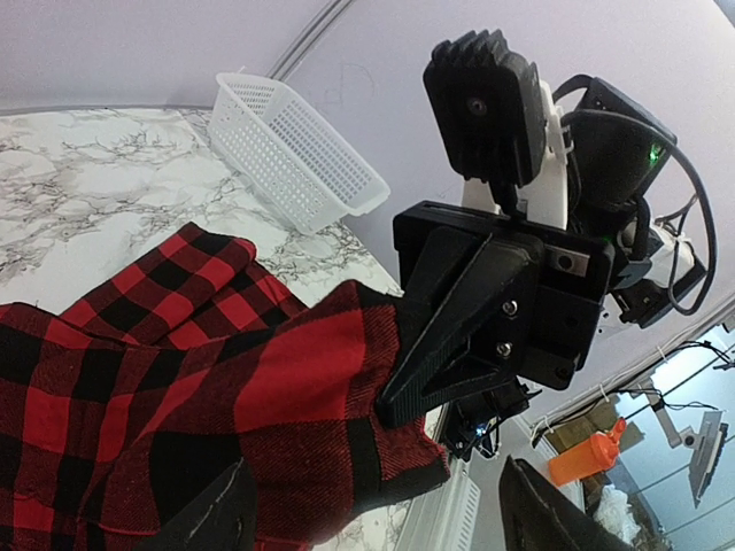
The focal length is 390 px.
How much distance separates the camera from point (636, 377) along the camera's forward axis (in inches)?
27.72

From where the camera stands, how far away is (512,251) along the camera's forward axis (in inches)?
5.48

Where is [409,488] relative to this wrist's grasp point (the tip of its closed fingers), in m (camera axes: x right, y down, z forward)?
(0.010, 0.015, 0.023)

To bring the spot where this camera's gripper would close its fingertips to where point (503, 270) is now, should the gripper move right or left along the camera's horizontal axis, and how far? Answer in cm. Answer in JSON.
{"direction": "right", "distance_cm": 4.5}

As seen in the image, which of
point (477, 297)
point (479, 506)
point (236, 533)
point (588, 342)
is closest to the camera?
point (236, 533)

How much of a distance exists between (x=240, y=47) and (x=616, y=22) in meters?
0.723

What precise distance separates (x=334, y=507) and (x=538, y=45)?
2.588 ft

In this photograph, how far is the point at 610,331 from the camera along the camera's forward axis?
466mm

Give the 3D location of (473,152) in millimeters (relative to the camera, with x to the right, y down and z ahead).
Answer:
(36, -48, 134)

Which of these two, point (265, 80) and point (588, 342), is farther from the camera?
point (265, 80)

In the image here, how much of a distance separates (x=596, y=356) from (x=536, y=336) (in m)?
0.727

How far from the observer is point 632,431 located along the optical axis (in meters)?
2.352

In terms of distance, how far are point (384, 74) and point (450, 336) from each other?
0.750 metres

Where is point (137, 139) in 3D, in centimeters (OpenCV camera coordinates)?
(-34.9, -21.1, 46.9)

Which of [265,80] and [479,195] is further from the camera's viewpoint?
[265,80]

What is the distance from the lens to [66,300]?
0.277 meters

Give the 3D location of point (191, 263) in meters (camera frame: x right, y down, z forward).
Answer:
(-0.208, -0.022, 0.406)

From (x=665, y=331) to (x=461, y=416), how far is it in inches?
19.68

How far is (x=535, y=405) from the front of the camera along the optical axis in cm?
82.4

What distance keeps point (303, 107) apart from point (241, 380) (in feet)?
2.526

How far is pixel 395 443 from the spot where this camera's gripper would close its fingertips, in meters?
0.023

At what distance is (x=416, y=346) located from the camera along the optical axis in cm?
12.1

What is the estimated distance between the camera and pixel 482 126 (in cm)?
12.3

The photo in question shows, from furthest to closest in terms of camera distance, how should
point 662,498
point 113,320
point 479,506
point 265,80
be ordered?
point 662,498, point 265,80, point 479,506, point 113,320

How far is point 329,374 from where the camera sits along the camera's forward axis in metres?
0.113

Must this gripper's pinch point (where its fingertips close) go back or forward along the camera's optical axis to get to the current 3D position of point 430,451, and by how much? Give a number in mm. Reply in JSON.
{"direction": "forward", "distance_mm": 32}

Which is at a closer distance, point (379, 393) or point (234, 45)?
point (379, 393)
